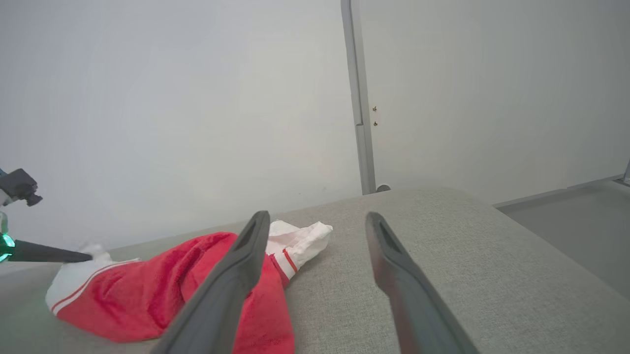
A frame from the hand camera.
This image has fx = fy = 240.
The camera sees the spot at (550, 272) at a depth of 0.24 m.
Seen from the camera, the spot at (334, 271) lies further off than the spot at (312, 321) by about 0.05 m.
Measured from the camera, the spot at (498, 271) is 0.25 m away.
Seen from the camera, the spot at (166, 161) lies at a depth of 0.52 m.
